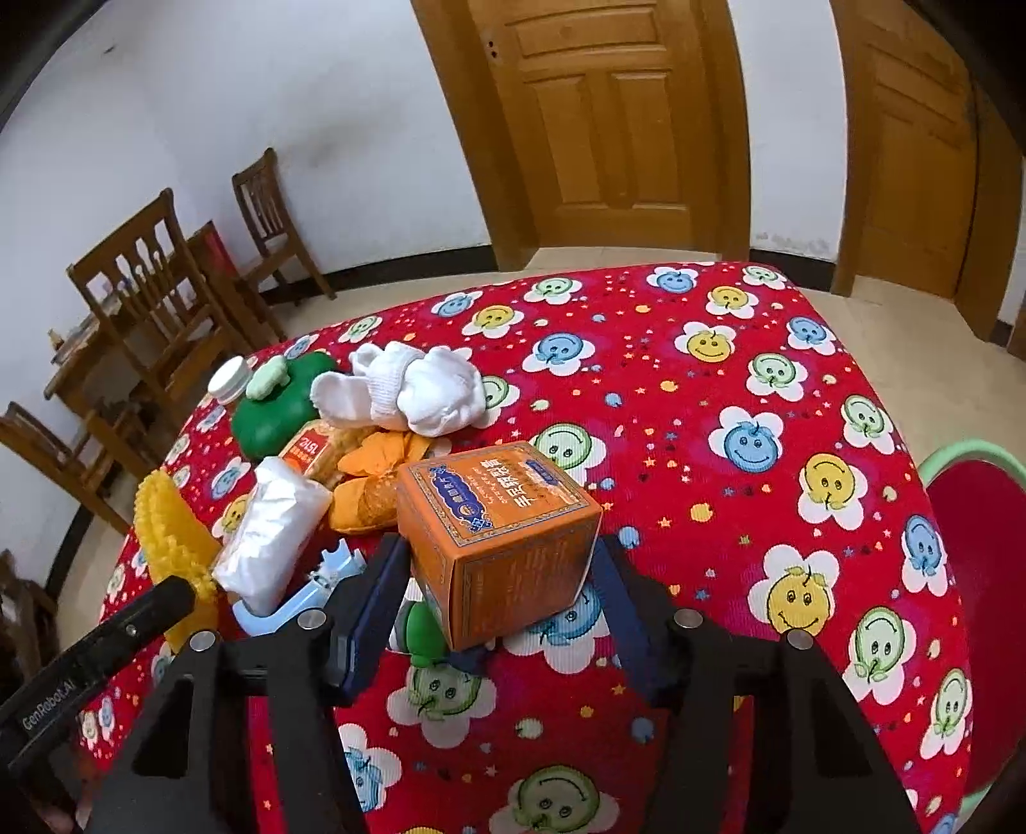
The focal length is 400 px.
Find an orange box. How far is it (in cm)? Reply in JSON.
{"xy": [497, 536], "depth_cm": 9.7}
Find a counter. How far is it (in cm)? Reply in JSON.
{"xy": [738, 360], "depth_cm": 18.5}
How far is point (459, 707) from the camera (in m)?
0.11
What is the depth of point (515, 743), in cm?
10.1
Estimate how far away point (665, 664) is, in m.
0.07
